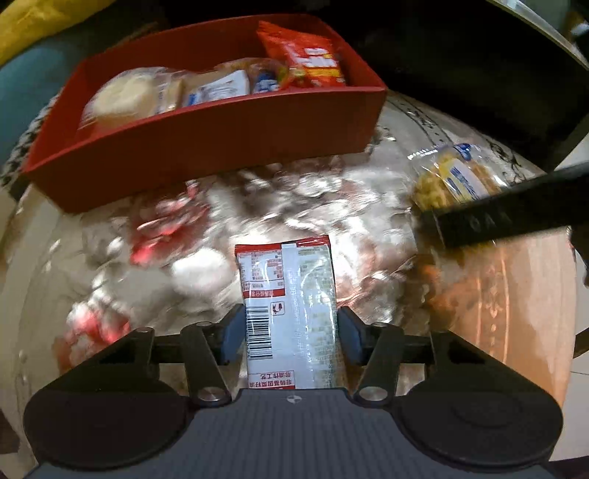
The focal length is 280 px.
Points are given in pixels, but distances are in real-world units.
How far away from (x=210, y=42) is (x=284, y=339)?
315 mm

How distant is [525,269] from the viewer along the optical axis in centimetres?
17.9

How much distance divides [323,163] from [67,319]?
0.813 feet

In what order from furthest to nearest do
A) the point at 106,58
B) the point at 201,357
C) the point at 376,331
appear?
1. the point at 106,58
2. the point at 376,331
3. the point at 201,357

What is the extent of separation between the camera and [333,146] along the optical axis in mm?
212

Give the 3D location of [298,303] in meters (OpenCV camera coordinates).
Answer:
(0.003, 0.031, 0.148)

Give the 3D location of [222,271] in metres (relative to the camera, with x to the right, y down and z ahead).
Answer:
(-0.046, 0.016, 0.177)

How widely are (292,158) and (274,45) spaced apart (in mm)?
98

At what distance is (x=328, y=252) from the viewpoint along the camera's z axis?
16.1cm

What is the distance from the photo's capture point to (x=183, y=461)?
0.124ft

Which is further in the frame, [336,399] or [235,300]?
[235,300]

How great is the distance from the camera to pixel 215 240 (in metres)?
0.19

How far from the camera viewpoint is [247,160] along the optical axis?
20.3cm

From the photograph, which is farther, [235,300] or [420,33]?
[420,33]

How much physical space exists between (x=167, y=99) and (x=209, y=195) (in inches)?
4.59

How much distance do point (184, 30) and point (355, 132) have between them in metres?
0.23

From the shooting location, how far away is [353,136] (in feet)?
0.67

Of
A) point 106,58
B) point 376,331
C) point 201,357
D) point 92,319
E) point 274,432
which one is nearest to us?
point 274,432

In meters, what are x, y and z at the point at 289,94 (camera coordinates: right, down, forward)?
(-0.002, -0.096, 0.155)

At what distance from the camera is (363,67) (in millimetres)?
179

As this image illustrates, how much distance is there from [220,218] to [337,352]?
0.12 metres

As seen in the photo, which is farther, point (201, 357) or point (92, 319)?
point (92, 319)

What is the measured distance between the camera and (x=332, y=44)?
21.1 cm
